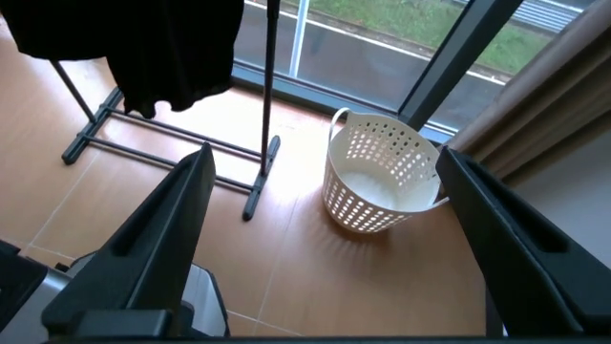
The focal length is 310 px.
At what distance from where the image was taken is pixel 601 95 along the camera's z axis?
0.914 meters

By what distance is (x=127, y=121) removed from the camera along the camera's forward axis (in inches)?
52.72

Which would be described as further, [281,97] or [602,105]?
[281,97]

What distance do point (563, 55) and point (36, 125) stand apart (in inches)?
74.35

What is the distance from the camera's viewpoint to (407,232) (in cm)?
129.7

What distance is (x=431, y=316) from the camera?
3.792ft

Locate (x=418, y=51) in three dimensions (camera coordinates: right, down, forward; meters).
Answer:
(0.485, -0.502, 1.275)

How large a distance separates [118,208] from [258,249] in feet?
1.804

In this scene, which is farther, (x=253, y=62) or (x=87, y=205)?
(x=253, y=62)

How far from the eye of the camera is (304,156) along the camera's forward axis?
1.382 m

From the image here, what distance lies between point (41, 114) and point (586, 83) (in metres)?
1.995

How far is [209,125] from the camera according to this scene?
1398 millimetres

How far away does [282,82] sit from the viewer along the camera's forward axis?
61.98 inches

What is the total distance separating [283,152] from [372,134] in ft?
1.312

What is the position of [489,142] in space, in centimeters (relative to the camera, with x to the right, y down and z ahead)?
(78.5, -12.1, 128.0)

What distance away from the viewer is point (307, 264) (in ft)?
3.860

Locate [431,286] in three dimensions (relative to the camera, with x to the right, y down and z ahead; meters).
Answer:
(0.514, 0.454, 1.211)

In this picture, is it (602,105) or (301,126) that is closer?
(602,105)

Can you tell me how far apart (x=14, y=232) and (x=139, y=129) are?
566mm

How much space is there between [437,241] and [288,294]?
67.0 centimetres

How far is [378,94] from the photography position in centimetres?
155.4
